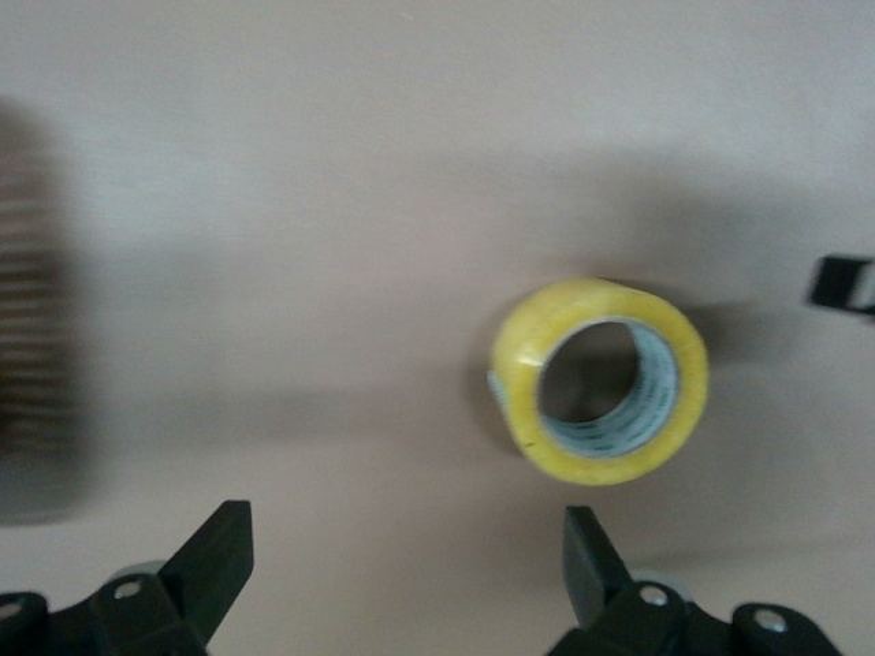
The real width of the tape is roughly 0.12 metres.
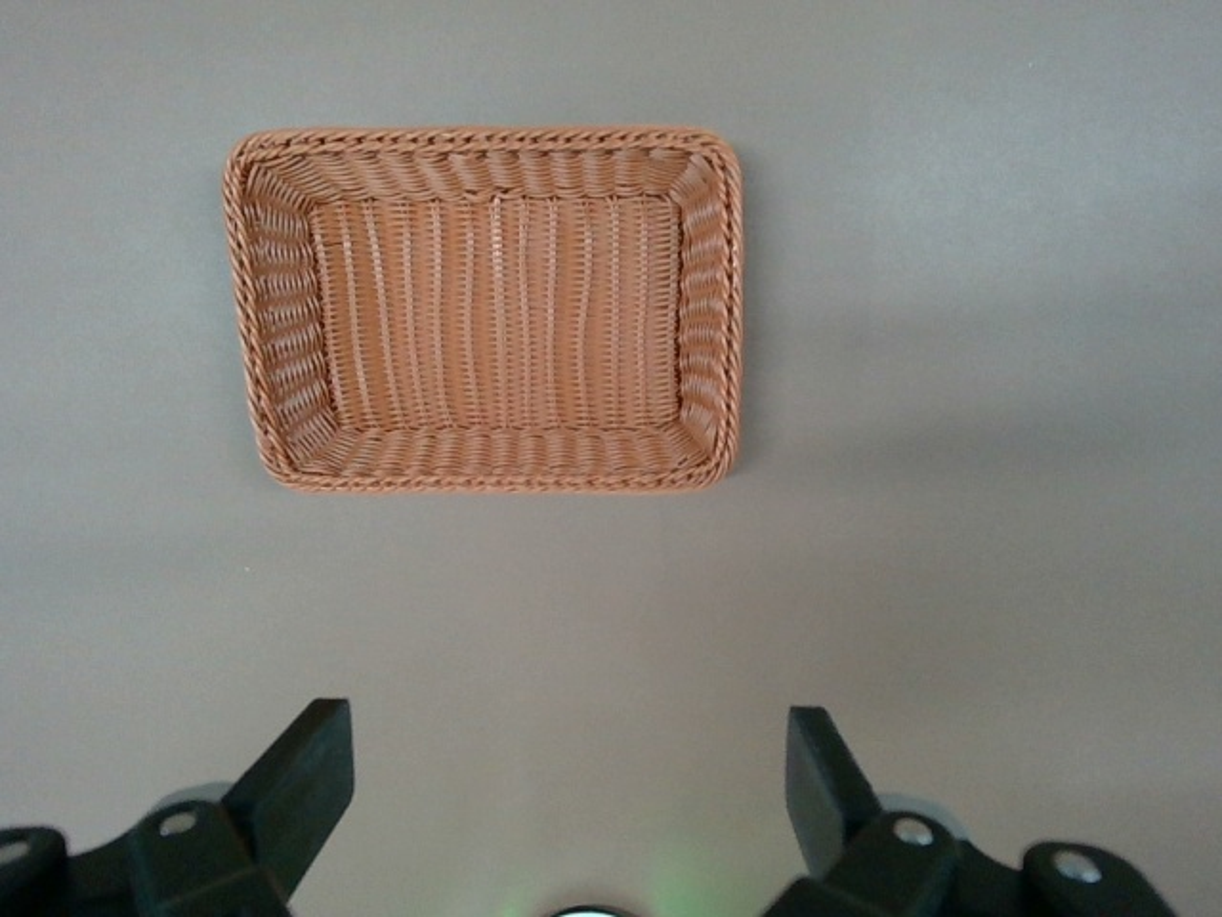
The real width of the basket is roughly 0.24 metres.
